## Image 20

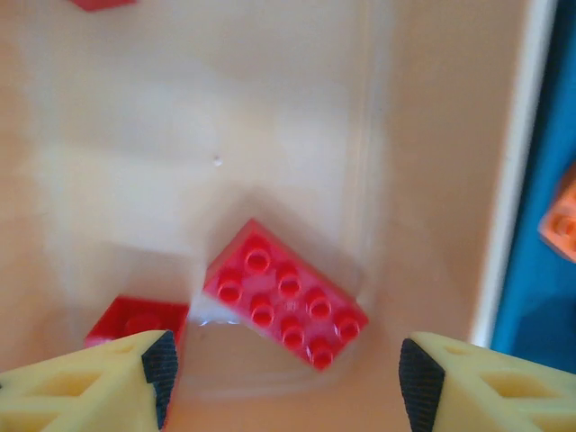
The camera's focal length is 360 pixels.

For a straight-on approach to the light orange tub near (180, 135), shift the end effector 43 mm left and 40 mm up.
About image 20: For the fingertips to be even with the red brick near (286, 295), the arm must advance 39 mm.
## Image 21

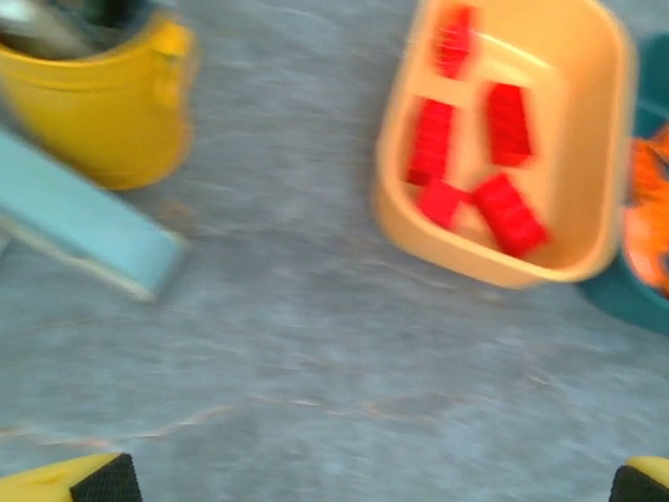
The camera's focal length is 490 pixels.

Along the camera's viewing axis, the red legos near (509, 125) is 377 mm out.
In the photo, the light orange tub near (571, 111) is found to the right of the gripper.
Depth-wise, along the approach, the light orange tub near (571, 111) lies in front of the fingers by 376 mm.
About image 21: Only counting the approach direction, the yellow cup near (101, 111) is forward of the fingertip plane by 184 mm.
